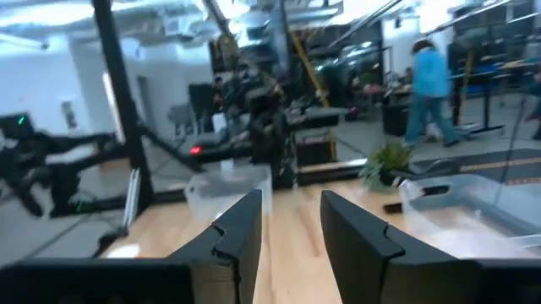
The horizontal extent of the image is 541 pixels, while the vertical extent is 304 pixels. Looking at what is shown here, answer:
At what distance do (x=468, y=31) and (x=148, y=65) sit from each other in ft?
16.979

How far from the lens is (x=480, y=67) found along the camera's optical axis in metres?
4.282

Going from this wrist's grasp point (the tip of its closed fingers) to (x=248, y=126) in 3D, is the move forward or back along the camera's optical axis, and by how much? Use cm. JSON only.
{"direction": "forward", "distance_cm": 49.9}

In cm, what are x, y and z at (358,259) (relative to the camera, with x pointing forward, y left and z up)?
(7.3, -2.4, -2.8)

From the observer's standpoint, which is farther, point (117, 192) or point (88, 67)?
point (88, 67)

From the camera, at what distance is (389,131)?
5.121 meters

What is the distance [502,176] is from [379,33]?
349.2cm

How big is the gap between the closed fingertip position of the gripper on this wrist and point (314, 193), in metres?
0.606

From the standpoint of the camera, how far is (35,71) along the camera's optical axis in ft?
11.901

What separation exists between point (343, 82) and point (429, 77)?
5.480 ft

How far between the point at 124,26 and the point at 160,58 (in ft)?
2.237

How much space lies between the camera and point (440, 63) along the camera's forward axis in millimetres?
3985

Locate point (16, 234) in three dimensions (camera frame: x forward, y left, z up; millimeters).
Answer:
(674, 625, -199)

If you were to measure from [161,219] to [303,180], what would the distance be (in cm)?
38.0

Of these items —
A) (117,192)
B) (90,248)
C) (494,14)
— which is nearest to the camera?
(90,248)

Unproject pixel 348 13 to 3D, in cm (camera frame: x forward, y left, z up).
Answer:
(504.7, -147.1, 259.0)

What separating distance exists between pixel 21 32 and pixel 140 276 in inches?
196.47

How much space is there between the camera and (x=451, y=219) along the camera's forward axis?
19.36 inches

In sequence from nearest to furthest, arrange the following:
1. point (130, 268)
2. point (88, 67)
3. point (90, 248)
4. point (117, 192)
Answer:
point (130, 268), point (90, 248), point (117, 192), point (88, 67)

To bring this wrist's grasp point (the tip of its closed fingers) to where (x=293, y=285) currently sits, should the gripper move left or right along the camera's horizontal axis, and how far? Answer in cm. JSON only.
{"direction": "right", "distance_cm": 2.4}

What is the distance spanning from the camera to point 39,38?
11.876 ft

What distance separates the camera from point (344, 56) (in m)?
5.269

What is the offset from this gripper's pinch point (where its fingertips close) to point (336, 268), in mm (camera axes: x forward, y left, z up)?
(-21, -11, -18)

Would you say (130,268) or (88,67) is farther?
(88,67)

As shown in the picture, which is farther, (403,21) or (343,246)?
(403,21)

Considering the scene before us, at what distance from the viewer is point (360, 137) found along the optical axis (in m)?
5.132

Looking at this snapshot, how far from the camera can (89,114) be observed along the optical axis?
3957 millimetres
